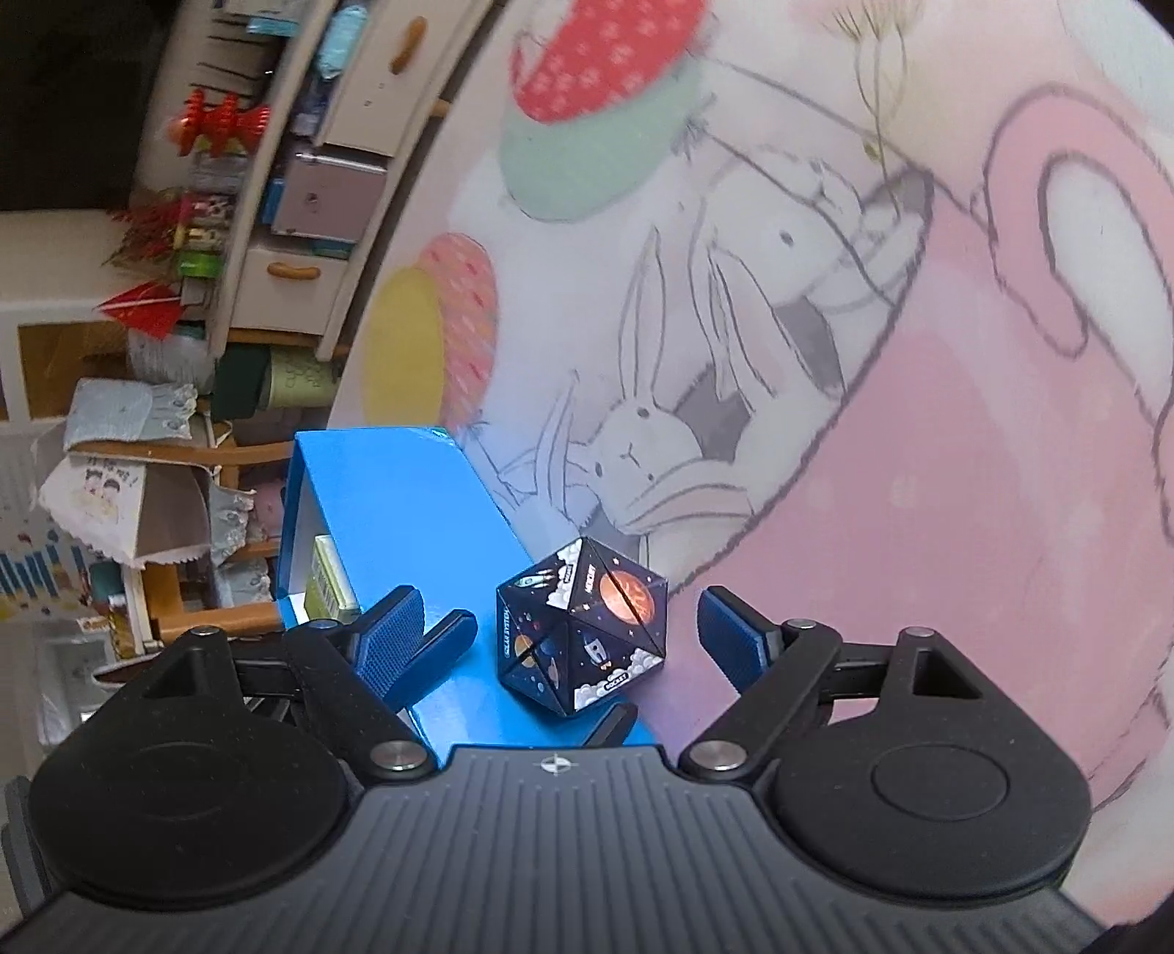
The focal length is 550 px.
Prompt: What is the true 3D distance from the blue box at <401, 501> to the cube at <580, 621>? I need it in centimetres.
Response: About 12.5 cm.

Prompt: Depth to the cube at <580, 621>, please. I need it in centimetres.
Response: About 18.4 cm.

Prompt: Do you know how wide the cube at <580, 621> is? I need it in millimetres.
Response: About 77 mm.

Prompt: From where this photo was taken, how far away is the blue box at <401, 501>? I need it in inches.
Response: About 10.5 in.

